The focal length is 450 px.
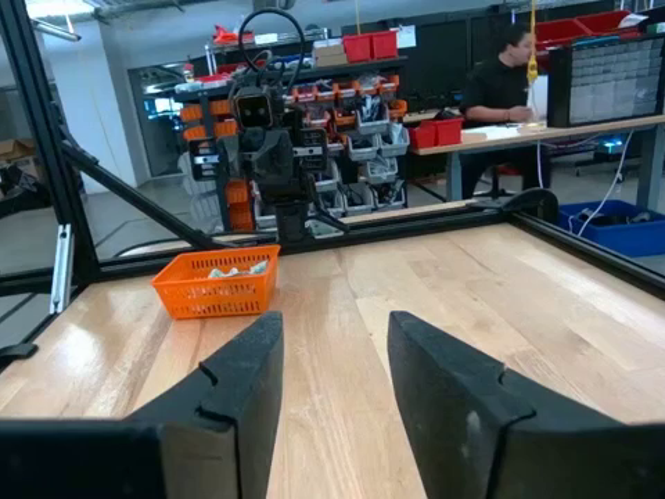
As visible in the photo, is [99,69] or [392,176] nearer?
[392,176]

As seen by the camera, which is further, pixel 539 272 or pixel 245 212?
pixel 245 212

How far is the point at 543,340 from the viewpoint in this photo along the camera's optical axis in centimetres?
44.0

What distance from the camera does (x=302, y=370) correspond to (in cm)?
42.6

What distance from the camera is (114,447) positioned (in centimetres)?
3.4

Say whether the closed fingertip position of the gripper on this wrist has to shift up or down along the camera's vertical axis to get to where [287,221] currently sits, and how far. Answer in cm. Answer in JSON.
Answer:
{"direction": "up", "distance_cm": 6.7}

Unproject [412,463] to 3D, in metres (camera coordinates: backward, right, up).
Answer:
(-0.312, 0.054, -0.147)

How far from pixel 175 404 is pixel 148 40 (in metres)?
5.786

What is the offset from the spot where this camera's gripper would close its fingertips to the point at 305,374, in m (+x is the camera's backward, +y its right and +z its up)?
(-0.311, -0.027, -0.098)

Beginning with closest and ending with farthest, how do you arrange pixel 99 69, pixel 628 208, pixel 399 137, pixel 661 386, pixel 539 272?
pixel 661 386 < pixel 539 272 < pixel 399 137 < pixel 628 208 < pixel 99 69

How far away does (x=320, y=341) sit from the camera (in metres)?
0.477

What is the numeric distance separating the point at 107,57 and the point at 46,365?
5408 mm

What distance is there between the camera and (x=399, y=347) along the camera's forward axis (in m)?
0.098

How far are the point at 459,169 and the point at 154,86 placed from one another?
154.79 inches

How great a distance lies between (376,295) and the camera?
0.570 m

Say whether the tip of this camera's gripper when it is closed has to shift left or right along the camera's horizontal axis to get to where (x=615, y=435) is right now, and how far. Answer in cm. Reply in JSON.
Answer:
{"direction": "right", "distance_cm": 2.6}

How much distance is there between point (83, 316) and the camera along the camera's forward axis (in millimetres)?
601

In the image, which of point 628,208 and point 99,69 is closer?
point 628,208

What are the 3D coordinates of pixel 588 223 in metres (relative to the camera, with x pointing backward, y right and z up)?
(-2.733, 1.469, 0.147)

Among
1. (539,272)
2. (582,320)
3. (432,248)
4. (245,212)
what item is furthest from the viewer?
(245,212)

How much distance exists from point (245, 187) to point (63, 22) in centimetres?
387.9

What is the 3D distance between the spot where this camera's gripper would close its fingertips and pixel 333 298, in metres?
0.466

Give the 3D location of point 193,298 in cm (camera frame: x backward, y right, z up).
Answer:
(-54.2, -17.2, -6.1)

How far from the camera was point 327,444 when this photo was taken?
33.3cm

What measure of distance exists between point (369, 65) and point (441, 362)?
2.349 metres

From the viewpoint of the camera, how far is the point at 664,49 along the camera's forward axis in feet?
7.778

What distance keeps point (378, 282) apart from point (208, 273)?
24.2 centimetres
